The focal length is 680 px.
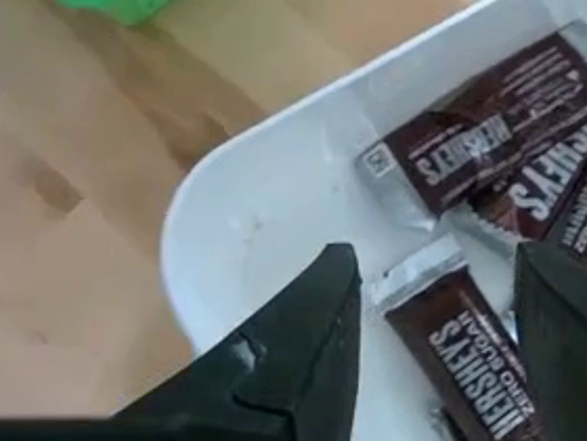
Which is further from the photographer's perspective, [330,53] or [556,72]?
[330,53]

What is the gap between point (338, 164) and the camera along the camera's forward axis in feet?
0.699

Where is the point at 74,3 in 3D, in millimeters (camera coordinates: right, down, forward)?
(-51, -51, 165)

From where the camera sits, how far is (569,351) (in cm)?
8.1

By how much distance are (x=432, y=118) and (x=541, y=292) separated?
4.84 inches

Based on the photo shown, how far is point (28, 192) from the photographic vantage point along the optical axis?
0.218m

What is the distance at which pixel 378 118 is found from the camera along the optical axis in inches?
8.05

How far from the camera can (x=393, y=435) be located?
207mm

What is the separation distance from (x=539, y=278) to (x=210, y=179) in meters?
0.074

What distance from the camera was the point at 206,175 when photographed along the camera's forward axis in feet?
0.456

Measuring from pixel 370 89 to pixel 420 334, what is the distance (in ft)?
0.268

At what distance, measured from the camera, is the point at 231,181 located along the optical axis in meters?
0.151

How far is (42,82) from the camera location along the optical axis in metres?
0.221

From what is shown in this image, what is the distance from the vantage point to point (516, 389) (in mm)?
195

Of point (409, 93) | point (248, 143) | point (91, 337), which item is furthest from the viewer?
point (91, 337)

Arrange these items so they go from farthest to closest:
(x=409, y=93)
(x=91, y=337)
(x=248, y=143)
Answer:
(x=91, y=337), (x=409, y=93), (x=248, y=143)

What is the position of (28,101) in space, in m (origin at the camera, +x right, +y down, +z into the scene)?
(-0.080, -0.037, 0.220)

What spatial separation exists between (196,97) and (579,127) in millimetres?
121

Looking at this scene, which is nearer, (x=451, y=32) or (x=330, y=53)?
(x=451, y=32)

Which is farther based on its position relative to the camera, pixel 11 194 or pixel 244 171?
pixel 11 194

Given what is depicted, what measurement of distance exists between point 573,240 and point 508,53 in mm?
60

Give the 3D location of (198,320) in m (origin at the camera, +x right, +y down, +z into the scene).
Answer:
(-0.018, 0.019, 0.136)

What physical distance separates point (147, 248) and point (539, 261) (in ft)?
0.473
